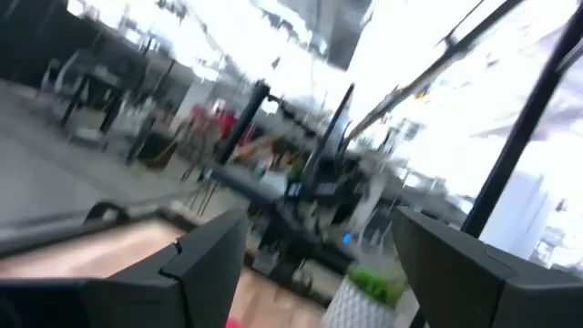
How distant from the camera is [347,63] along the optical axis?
378.1cm

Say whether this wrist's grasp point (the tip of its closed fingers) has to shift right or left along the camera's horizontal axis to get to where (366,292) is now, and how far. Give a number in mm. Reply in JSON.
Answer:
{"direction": "right", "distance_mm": 136}

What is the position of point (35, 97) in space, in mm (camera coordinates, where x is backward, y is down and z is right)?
(-3107, -746, -2759)

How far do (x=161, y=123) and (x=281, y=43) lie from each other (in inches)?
71.96

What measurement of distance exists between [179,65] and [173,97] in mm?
412

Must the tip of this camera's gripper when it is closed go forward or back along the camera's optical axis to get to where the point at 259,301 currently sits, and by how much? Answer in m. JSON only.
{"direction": "forward", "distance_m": 0.394}

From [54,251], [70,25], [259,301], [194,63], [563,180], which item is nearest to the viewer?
[54,251]

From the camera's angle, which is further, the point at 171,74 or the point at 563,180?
the point at 171,74

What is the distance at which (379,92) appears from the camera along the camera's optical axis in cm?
399.8

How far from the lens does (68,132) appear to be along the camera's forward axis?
3.123 metres

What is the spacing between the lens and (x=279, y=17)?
3.643 metres

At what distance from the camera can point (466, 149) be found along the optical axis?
3.251 meters

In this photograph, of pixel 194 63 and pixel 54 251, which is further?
pixel 194 63

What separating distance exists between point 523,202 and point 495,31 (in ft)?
5.532

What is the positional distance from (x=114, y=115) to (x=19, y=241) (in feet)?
11.966

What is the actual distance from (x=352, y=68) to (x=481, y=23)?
1515 mm

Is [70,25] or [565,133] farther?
[70,25]

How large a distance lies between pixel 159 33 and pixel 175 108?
0.892 m

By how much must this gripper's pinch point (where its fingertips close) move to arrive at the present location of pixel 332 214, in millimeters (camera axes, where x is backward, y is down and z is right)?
(-659, 104, 89)

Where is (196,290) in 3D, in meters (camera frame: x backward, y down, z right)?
(-0.064, 0.027, -0.021)

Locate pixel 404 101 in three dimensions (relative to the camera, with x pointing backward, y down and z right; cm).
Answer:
(-365.8, -81.4, 136.8)

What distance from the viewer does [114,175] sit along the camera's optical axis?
8.984ft

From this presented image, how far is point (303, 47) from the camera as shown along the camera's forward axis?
3.774m

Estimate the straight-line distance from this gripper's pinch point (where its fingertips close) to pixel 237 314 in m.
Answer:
0.405

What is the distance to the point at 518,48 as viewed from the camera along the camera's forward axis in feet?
8.588

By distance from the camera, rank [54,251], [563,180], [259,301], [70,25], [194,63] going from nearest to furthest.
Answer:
1. [54,251]
2. [259,301]
3. [563,180]
4. [70,25]
5. [194,63]

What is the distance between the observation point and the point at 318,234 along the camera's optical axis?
0.784 metres
